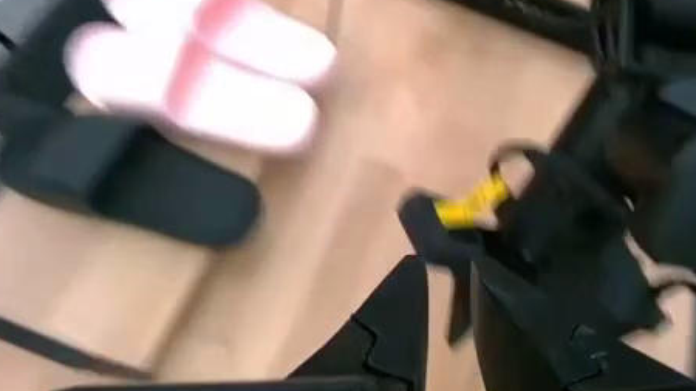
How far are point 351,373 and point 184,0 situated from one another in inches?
21.47

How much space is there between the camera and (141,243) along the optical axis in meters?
0.476

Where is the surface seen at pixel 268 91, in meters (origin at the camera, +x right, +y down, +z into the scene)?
(-0.082, -0.108, 0.533)

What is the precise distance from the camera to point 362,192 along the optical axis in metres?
0.562

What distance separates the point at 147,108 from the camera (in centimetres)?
48.2

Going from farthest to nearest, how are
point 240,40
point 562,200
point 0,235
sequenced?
point 240,40 > point 0,235 > point 562,200

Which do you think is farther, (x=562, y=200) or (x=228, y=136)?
(x=228, y=136)

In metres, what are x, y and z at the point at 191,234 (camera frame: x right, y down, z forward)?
(-0.137, 0.034, 0.460)

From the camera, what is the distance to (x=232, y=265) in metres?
0.520

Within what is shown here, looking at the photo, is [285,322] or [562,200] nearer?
[562,200]

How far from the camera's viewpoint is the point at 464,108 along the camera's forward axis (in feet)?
2.029

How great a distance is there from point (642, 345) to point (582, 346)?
0.555 meters

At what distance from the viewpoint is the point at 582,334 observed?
0.068m

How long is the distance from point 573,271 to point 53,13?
1039 millimetres

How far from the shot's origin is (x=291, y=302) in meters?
0.509

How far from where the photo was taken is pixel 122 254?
1.542ft

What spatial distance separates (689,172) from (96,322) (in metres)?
0.447

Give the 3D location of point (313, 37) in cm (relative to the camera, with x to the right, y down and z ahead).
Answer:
(-3.9, -18.2, 58.1)

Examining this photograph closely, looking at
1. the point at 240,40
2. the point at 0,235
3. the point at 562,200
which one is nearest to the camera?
the point at 562,200

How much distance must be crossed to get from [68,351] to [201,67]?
0.283 metres

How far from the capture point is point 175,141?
1.685 feet

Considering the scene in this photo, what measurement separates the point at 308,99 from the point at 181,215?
6.83 inches
